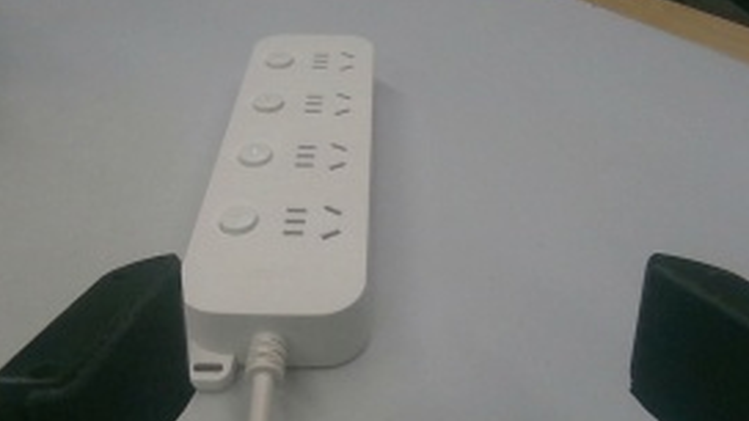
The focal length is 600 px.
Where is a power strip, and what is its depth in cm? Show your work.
Location: (276, 254)
Edges: (203, 211), (368, 215)
Size in the image = √((368 − 203)² + (215 − 211)²) = 165 px
Actual size ≈ 6.6 cm
Distance from the camera = focal length × actual size ÷ size in the image = 600 × 6.6 ÷ 165 = 24.0 cm
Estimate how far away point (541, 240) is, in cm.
27.2
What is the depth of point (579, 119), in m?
0.34
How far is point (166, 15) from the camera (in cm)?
44.1
